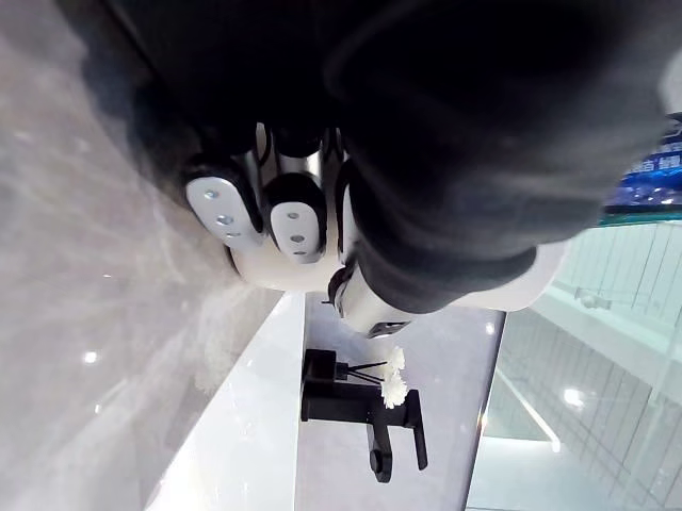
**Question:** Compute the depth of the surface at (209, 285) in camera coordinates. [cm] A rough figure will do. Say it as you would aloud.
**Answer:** thirteen centimetres

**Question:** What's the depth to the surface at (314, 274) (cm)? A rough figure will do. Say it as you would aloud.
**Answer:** sixteen centimetres

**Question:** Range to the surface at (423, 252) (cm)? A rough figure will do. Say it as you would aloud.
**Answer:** seven centimetres

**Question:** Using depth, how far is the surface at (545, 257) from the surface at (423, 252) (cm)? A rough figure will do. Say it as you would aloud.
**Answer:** nine centimetres

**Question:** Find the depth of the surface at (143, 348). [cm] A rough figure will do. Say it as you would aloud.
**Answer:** nine centimetres

